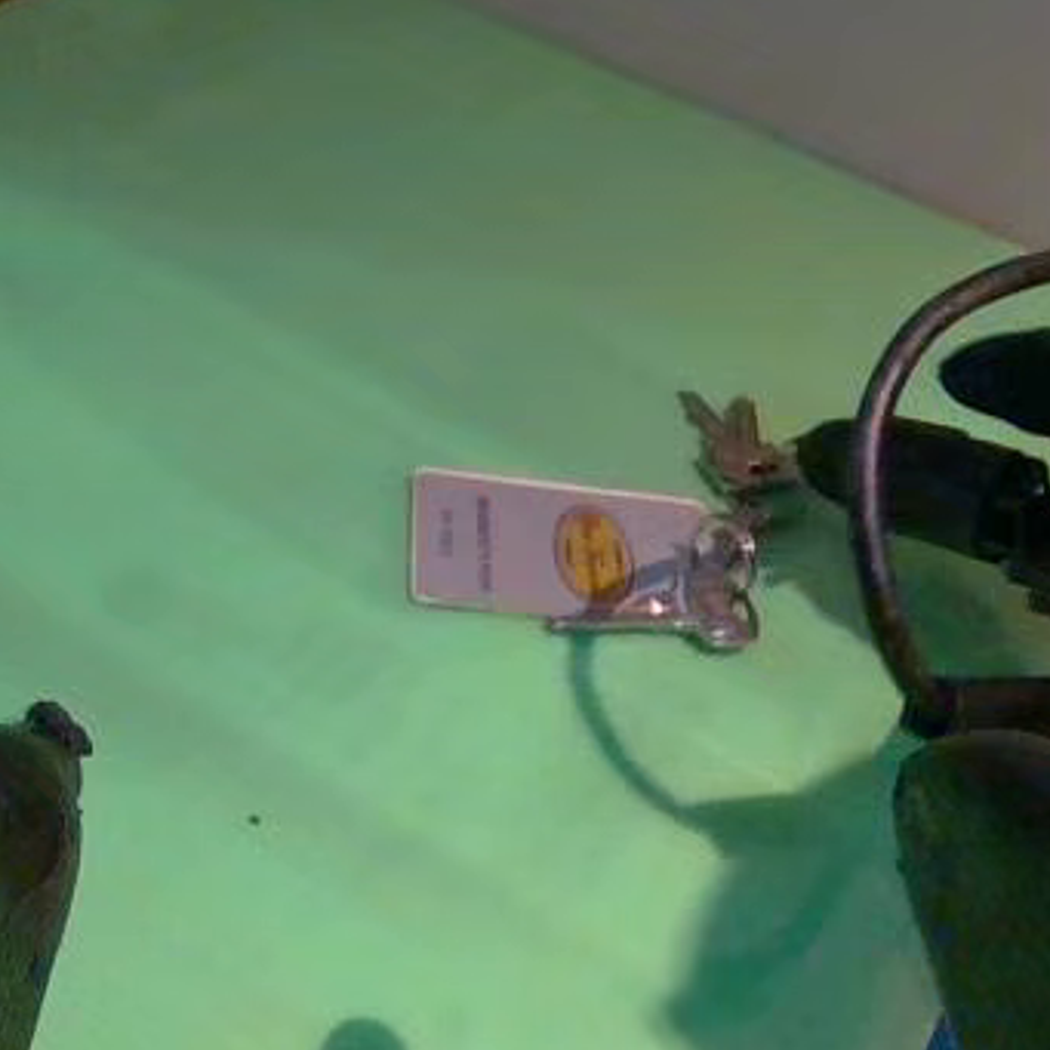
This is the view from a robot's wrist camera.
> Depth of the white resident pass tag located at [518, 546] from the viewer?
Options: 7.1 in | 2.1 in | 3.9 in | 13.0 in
13.0 in
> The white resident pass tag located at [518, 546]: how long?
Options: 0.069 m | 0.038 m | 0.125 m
0.069 m
